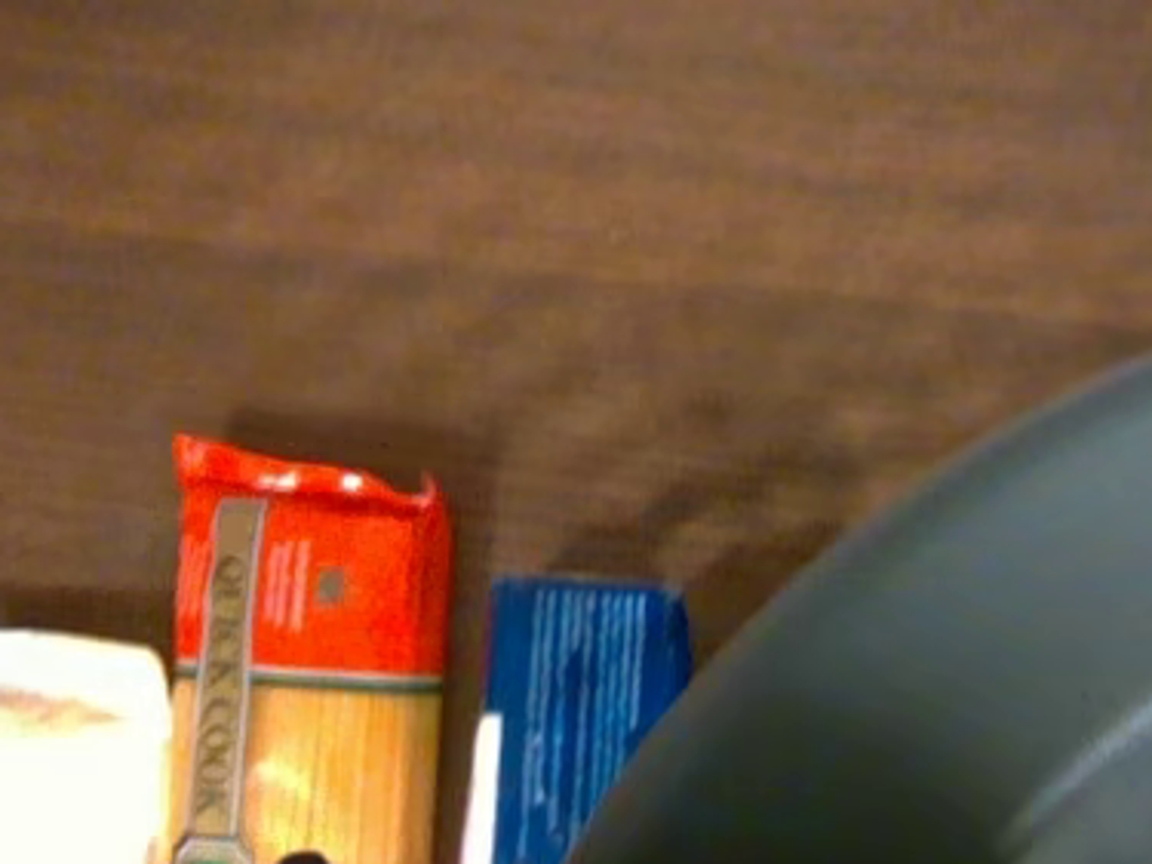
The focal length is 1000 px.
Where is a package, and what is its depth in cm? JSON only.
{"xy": [314, 548], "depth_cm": 31.0}
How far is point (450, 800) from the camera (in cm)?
32.9
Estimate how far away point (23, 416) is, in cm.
34.4
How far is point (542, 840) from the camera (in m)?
0.258
